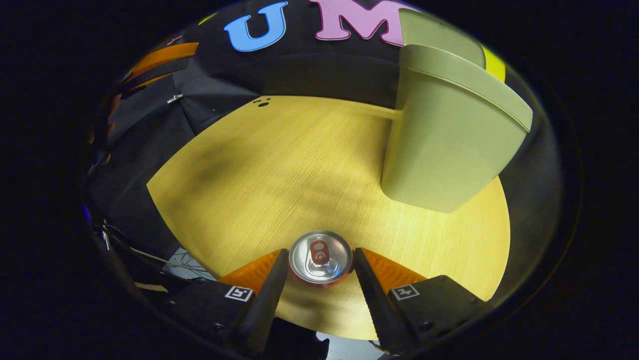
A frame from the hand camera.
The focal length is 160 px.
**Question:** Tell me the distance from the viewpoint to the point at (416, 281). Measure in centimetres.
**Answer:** ~7 cm.

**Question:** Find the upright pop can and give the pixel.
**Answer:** (321, 257)

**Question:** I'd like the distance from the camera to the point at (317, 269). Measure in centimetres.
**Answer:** ~11 cm.

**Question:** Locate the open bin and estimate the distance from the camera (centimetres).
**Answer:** (449, 134), 13 cm

